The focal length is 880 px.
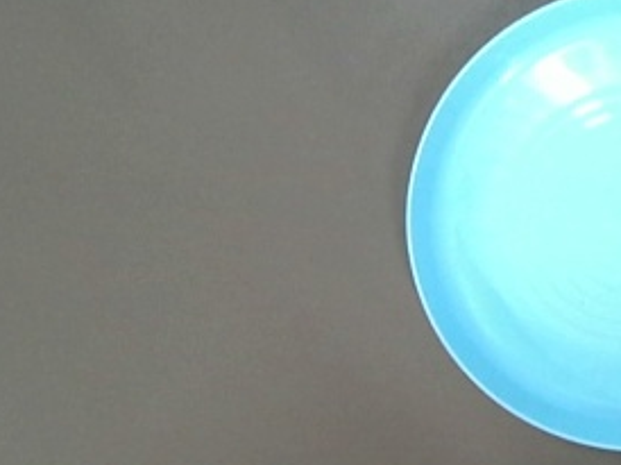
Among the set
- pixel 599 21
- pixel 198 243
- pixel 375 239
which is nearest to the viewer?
pixel 599 21

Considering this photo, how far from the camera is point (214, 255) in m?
0.409

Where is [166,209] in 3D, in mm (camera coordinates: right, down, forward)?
(-65, -10, 415)

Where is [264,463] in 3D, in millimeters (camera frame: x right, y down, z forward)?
(-21, 106, 406)

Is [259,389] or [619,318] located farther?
[259,389]

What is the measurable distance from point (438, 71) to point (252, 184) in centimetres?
9.7

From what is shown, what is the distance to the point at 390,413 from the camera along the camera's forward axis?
38.6 cm

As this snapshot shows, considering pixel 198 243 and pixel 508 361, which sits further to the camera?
pixel 198 243

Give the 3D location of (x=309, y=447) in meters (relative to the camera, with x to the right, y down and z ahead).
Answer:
(0.000, 0.098, 0.399)

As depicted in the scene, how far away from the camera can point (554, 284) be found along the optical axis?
0.358m

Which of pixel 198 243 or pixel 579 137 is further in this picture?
pixel 198 243

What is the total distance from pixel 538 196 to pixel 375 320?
0.090 metres

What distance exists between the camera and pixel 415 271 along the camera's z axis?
0.363m

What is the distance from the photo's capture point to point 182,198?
0.412 metres

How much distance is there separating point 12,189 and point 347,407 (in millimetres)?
191

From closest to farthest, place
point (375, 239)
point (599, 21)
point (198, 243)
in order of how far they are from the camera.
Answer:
1. point (599, 21)
2. point (375, 239)
3. point (198, 243)

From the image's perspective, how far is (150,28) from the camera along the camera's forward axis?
41.3cm

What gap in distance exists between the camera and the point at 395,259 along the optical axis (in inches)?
15.06

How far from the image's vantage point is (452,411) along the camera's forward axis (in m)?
0.378

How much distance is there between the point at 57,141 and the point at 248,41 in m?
0.104

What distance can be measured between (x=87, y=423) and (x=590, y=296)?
244mm

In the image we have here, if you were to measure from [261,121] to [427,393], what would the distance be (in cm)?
14.1

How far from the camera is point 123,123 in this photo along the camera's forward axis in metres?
0.420
